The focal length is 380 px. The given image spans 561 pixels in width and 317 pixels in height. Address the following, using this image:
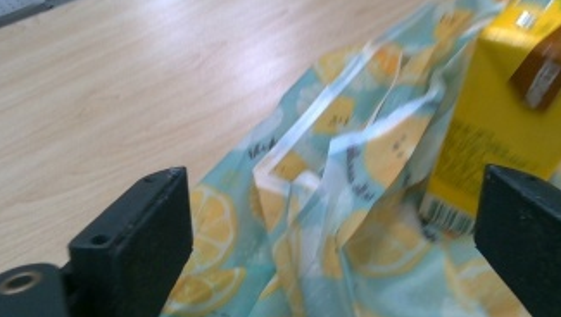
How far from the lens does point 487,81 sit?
123mm

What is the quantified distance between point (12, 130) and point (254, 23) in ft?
0.684

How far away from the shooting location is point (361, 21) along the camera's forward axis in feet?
1.088

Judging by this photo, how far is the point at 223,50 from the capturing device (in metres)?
0.317

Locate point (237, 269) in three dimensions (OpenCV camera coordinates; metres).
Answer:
(-0.020, 0.052, 0.175)

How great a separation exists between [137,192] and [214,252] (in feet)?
0.340

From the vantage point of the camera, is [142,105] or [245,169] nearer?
[245,169]

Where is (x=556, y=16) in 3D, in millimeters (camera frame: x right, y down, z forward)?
(91, -47, 119)

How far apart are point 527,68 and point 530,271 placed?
0.069 metres

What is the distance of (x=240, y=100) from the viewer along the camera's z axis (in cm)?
27.3

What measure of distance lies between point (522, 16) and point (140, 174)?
210 mm

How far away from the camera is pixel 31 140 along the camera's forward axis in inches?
10.39

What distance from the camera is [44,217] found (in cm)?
21.9

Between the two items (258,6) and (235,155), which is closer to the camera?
(235,155)

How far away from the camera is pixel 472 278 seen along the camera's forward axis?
16.6 cm

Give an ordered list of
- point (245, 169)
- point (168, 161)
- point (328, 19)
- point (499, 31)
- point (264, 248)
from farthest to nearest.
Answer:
point (328, 19), point (168, 161), point (245, 169), point (264, 248), point (499, 31)

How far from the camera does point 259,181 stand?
7.44 inches

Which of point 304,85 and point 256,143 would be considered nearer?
point 256,143

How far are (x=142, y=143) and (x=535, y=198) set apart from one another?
22.9cm

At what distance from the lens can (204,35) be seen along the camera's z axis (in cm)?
33.5

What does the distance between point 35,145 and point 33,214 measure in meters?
0.061

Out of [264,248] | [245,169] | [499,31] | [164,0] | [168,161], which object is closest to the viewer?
[499,31]

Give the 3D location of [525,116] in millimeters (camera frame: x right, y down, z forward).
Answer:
(82, -14, 121)
